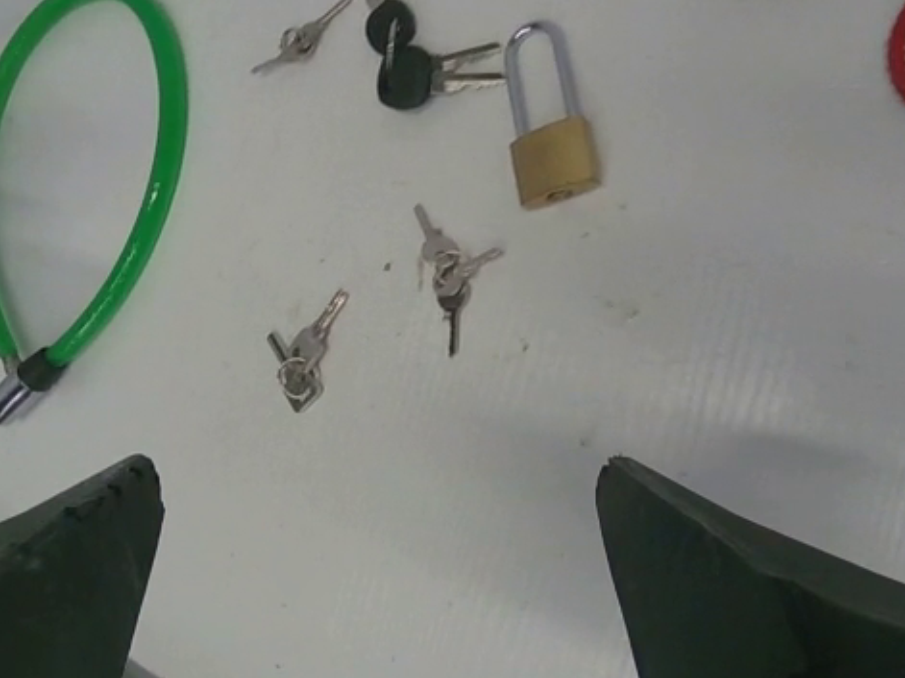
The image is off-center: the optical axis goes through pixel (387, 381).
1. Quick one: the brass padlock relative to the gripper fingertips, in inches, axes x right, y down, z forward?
(2.5, -3.8, 4.9)
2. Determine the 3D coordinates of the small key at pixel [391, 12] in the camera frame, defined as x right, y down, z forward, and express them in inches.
(0.1, -6.3, 12.6)
